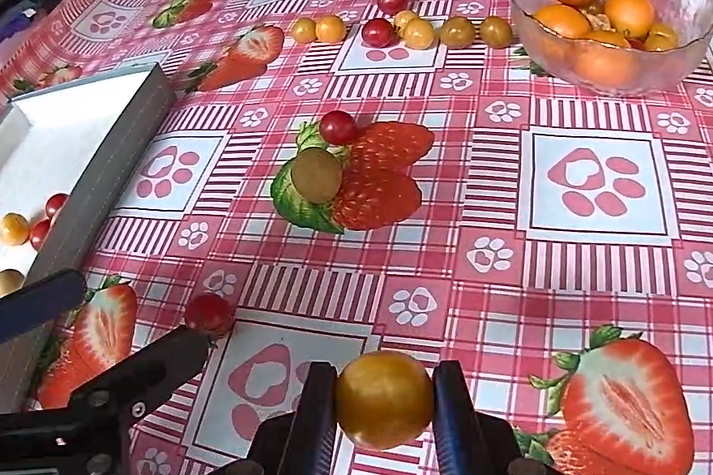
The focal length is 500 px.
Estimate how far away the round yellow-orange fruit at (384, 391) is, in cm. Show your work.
Physical span ~ 2.4 cm
Opposite edges: (384, 350), (384, 450)
Span in the image = 450 - 350 = 100 px
Distance = focal length * physical span / span in the image = 500 * 2.4 / 100 = 12.0 cm
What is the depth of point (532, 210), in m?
0.220
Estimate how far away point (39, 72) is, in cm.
42.6
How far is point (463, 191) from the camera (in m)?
0.234
